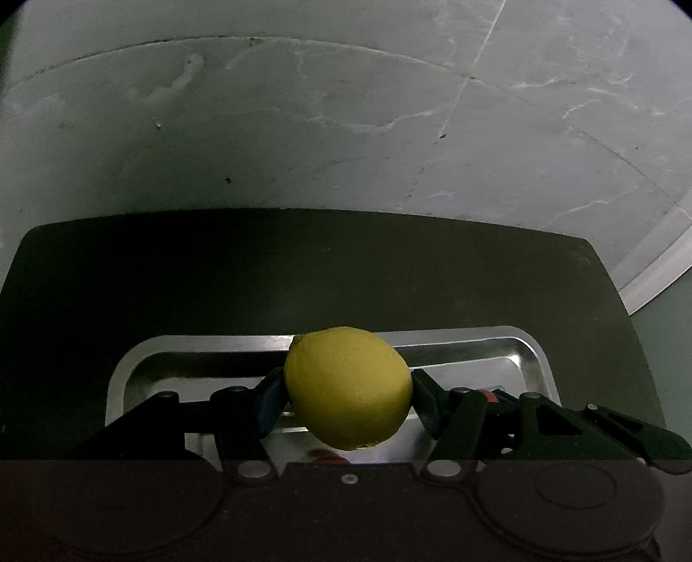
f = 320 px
Query: As seen in the photo, which lies farther from the camera: the yellow lemon or the dark mat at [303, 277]?
A) the yellow lemon B) the dark mat
Result: B
Query: I'd like the distance from the camera to the shiny metal tray.
A) 0.316 metres B) 0.226 metres
Result: B
Query: Looking at the yellow lemon, how wide is it?
A) 0.117 metres B) 0.036 metres C) 0.054 metres D) 0.079 metres
Result: C
